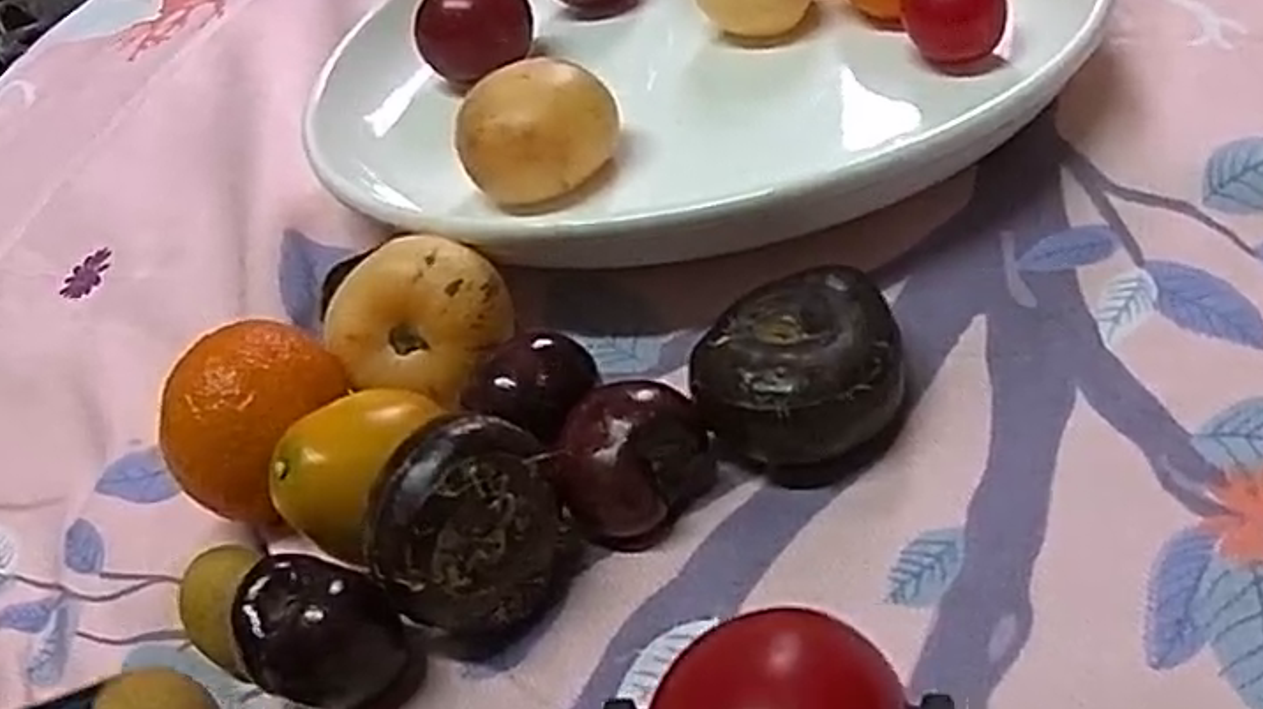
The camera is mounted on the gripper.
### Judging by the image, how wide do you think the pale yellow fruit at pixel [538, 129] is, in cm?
4.4

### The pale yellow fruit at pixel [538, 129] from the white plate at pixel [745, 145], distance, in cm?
5.8

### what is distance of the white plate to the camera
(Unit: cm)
29.6

